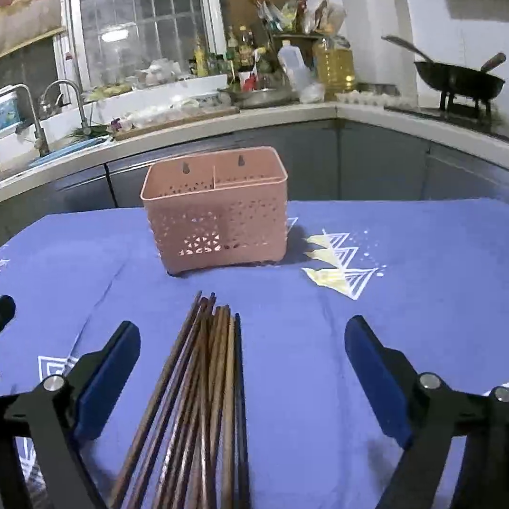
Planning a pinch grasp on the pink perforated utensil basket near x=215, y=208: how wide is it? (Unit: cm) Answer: About 15.4 cm.
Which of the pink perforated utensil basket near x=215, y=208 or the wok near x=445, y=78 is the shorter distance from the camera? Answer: The pink perforated utensil basket.
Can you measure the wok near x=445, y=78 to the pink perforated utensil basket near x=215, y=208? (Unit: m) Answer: About 0.755 m.
